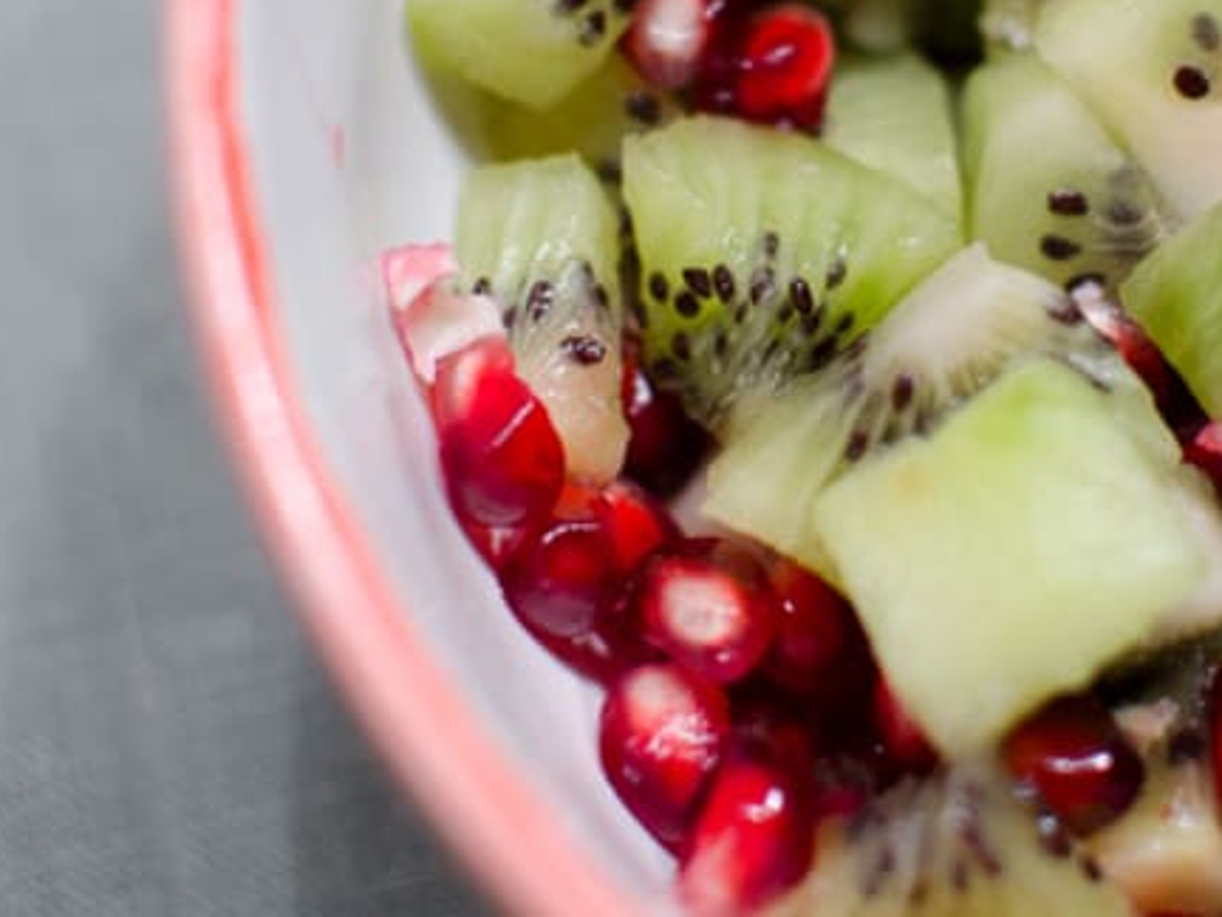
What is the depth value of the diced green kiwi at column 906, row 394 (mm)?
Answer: approximately 146 mm
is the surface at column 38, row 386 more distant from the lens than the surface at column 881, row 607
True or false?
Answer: true
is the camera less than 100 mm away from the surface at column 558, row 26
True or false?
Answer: false
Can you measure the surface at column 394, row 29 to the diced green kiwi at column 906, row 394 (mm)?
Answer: approximately 33 mm
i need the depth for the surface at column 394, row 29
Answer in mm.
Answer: approximately 153 mm
